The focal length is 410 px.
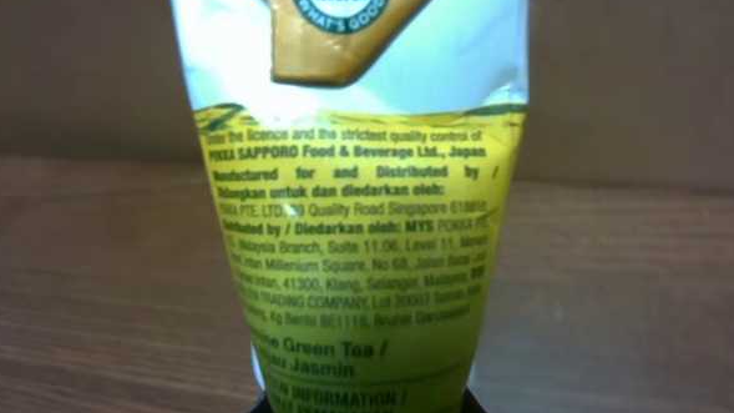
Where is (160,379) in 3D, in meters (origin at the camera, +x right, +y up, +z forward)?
(-0.117, -0.098, 0.226)

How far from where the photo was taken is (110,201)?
32.1 centimetres

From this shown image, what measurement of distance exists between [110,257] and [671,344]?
1.145ft

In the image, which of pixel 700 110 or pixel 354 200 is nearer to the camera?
pixel 354 200

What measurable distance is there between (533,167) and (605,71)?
0.08 m

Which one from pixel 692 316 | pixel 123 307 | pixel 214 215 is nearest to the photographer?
pixel 692 316

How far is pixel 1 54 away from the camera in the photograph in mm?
288

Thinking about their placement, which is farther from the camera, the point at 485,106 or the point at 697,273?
the point at 697,273

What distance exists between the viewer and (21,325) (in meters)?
0.26

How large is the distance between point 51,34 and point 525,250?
0.34 meters

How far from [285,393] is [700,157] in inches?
11.97

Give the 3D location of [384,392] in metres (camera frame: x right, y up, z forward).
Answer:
(0.003, -0.027, 0.058)

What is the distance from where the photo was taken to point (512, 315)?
222mm

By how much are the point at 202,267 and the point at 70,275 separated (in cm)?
9.9

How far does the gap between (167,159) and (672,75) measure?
35.9 centimetres

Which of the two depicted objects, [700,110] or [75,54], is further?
[75,54]

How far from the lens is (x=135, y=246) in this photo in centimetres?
28.9

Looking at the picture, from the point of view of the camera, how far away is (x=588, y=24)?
20.2cm

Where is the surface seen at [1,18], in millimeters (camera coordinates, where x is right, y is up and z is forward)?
(-238, 123, 263)

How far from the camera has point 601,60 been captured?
0.709 feet

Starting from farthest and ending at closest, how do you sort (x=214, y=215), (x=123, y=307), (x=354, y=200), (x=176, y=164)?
(x=176, y=164), (x=214, y=215), (x=123, y=307), (x=354, y=200)

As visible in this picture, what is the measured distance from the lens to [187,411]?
21.4 centimetres

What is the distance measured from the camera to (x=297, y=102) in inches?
2.15
